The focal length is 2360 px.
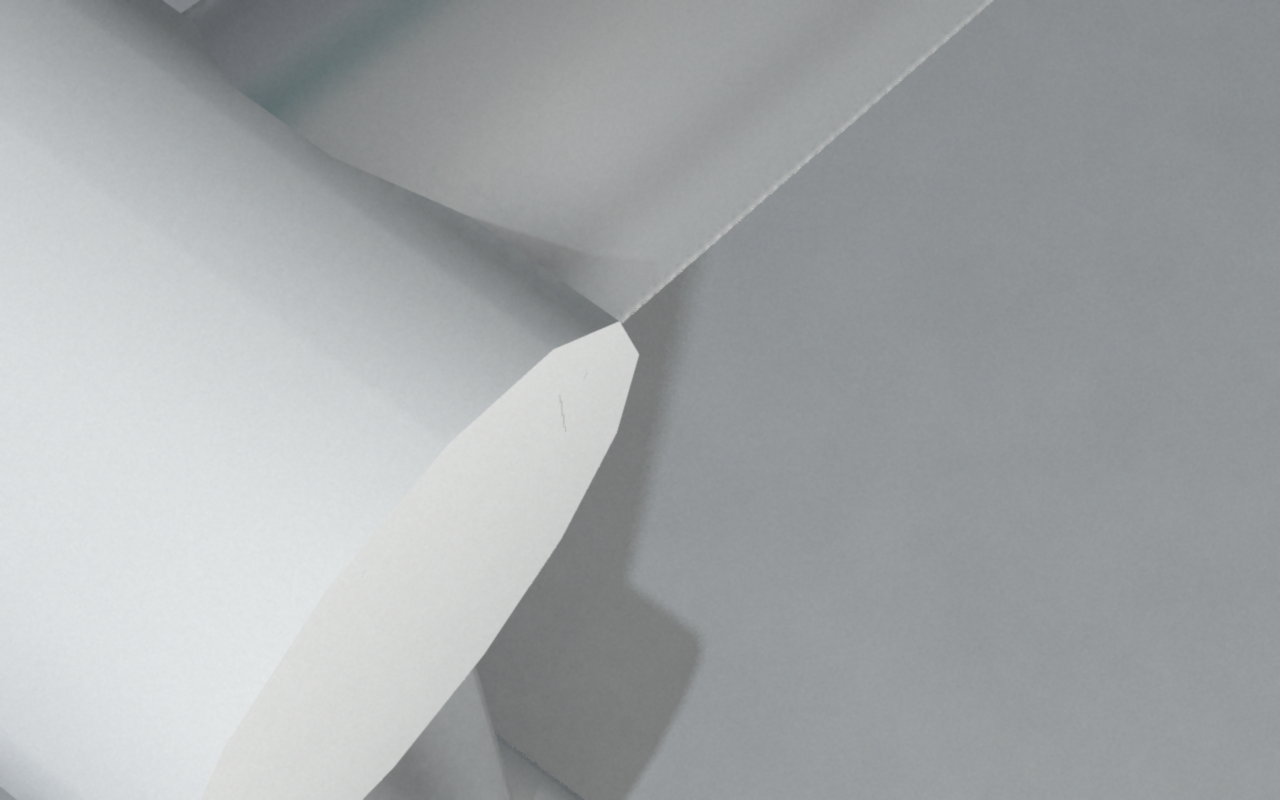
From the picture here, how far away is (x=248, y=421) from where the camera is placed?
0.265m

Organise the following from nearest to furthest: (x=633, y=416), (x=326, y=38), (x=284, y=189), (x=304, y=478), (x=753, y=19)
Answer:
(x=304, y=478) → (x=284, y=189) → (x=326, y=38) → (x=753, y=19) → (x=633, y=416)

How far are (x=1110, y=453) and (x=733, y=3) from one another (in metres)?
0.677

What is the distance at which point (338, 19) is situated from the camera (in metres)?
0.306

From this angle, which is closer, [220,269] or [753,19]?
[220,269]

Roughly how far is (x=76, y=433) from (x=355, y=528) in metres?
0.034

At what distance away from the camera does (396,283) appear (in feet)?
0.914

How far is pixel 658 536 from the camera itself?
95.6cm

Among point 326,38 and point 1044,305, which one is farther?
point 1044,305

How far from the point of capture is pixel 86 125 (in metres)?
0.281

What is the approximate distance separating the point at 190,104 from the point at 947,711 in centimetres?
68.6

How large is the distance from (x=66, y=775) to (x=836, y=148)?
77.6 cm

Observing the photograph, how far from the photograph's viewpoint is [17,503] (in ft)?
0.877

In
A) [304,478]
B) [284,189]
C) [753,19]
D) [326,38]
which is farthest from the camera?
[753,19]

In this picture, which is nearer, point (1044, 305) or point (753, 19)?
point (753, 19)

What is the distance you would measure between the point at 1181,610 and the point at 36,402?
29.34 inches

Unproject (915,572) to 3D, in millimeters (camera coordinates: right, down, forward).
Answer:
(111, 70, 953)

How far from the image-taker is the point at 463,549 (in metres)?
0.301

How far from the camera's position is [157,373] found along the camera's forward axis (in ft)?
0.876

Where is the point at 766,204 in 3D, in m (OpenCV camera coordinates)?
(0.054, -0.084, 1.011)

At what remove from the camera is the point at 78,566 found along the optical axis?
0.871 feet

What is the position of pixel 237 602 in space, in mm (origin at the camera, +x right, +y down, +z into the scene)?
(-44, 22, 261)

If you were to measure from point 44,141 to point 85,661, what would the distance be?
61mm
